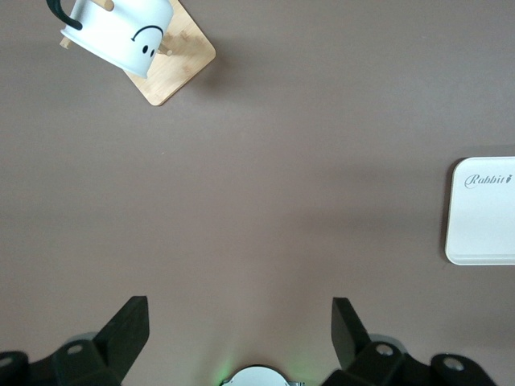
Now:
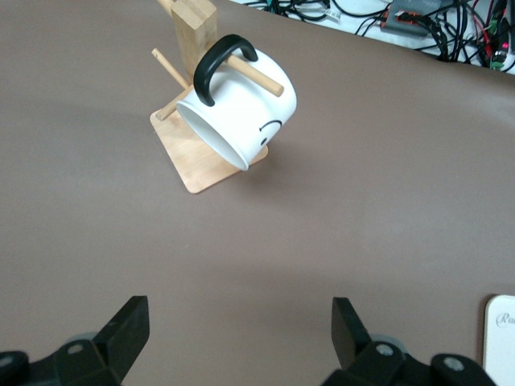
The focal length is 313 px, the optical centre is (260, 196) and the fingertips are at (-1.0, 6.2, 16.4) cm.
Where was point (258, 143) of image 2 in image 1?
[139, 52]
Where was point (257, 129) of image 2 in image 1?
[129, 40]
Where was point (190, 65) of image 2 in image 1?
out of view
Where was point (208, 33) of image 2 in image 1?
out of view
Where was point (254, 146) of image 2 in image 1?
[136, 56]
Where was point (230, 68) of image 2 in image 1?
out of view
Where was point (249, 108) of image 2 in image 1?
[112, 22]
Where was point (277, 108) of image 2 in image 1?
[139, 15]
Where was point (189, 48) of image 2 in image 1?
out of view
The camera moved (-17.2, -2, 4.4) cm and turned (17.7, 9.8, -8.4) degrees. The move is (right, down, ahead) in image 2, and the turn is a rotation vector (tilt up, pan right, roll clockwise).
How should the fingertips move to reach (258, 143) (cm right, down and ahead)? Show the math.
Match in image 1: (139, 52)
Lens distortion: small
Corrected for the turn = (139, 52) rotated by (-17.7, -9.8, 8.4) degrees = (104, 132)
Disparity in x = 104 - 258 = -154 px
Pixels from centre = 104 - 260 = -156 px
Depth = (focal length × move right - pixels from centre × move ahead) / disparity = (313 × (-17.2) - (-156) × 4.4) / (-154) = (-5383.6 - (-686.4)) / (-154) = -4697.2 / (-154) = 30.5 cm
Right of the camera = (x - centre x) × depth / focal length = (258 - 260) × 30.5 / 313 = -0.2 cm
Down from the camera = (y - centre y) × depth / focal length = (143 - 196) × 30.5 / 313 = -5.2 cm
Offset = (right, down, depth) - fingertips = (-0.2, -5.2, 30.5) - (-1.0, 6.2, 16.4) = (0.8, -11.4, 14.1) cm
If I closed now, would that point be between the fingertips? no
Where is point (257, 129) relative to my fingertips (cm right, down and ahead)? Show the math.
Match in image 1: (129, 40)
Lens distortion: small
Corrected for the turn = (129, 40) rotated by (-17.7, -9.8, 8.4) degrees = (97, 120)
Disparity in x = 97 - 257 = -160 px
Pixels from centre = 97 - 260 = -163 px
Depth = (focal length × move right - pixels from centre × move ahead) / disparity = (313 × (-17.2) - (-163) × 4.4) / (-160) = (-5383.6 - (-717.2)) / (-160) = -4666.4 / (-160) = 29.2 cm
Right of the camera = (x - centre x) × depth / focal length = (257 - 260) × 29.2 / 313 = -0.3 cm
Down from the camera = (y - centre y) × depth / focal length = (129 - 196) × 29.2 / 313 = -6.3 cm
Offset = (right, down, depth) - fingertips = (-0.3, -6.3, 29.2) - (-1.0, 6.2, 16.4) = (0.7, -12.5, 12.8) cm
If I closed now, would that point be between the fingertips? no
